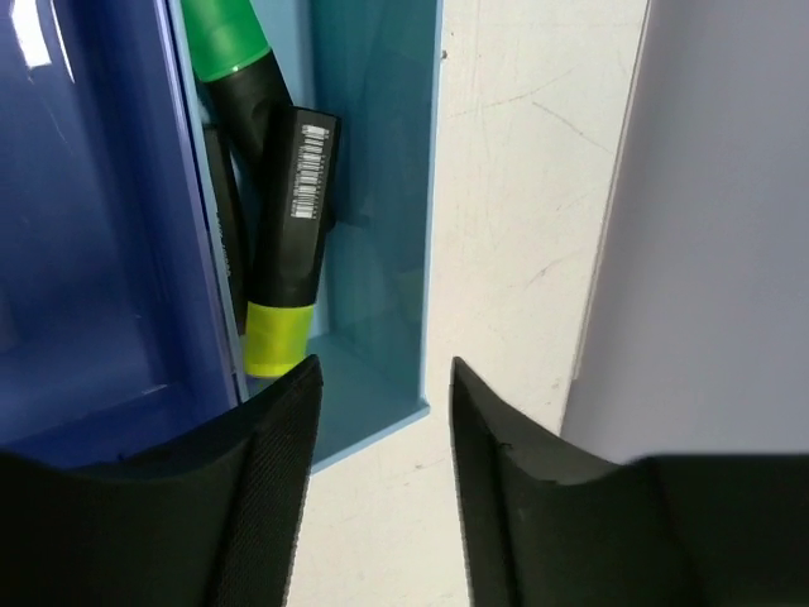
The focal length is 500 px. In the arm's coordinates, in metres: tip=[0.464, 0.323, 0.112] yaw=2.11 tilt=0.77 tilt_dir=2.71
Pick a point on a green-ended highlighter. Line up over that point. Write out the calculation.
Green-ended highlighter: at (285, 142)
Spot straight below the gripper: (281, 289)
Error right in the picture ≈ 0.007 m
Error up in the picture ≈ 0.056 m
Picture right, in the arm's axes = (cos(yaw), sin(yaw)) = (cos(2.11), sin(2.11)) = (-0.513, 0.858)
Picture up, in the arm's axes = (-sin(yaw), cos(yaw)) = (-0.858, -0.513)
Move = error right × picture right + error up × picture up = 0.007 × (-0.513, 0.858) + 0.056 × (-0.858, -0.513) = (-0.052, -0.023) m
Goal = tip + move = (0.464, 0.323) + (-0.052, -0.023) = (0.412, 0.300) m
Distance to move = √((-0.052)² + (-0.023)²) = 0.057 m
Already lined up (within 0.02 m)? 0.057 ≥ 0.02, so no
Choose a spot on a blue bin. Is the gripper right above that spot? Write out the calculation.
Blue bin: at (121, 350)
Spot straight below the gripper: (281, 289)
Error right in the picture ≈ -0.058 m
Error up in the picture ≈ -0.018 m
Picture right, in the arm's axes = (cos(yaw), sin(yaw)) = (cos(2.11), sin(2.11)) = (-0.513, 0.858)
Picture up, in the arm's axes = (-sin(yaw), cos(yaw)) = (-0.858, -0.513)
Move = error right × picture right + error up × picture up = -0.058 × (-0.513, 0.858) + (-0.018) × (-0.858, -0.513) = (0.045, -0.041) m
Goal = tip + move = (0.464, 0.323) + (0.045, -0.041) = (0.509, 0.282) m
Distance to move = √(0.045² + (-0.041)²) = 0.061 m
Lined up (within 0.02 m)? 0.061 ≥ 0.02, so no
